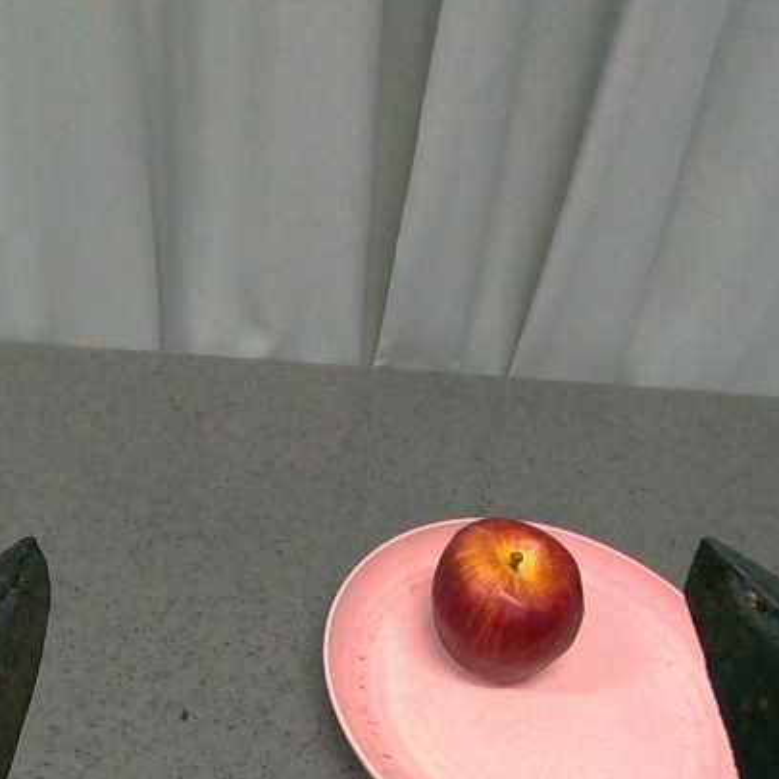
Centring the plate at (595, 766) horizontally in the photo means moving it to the left.
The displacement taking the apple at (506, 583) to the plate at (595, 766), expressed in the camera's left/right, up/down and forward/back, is 4.2 centimetres right, 8.9 centimetres down and 0.9 centimetres back.
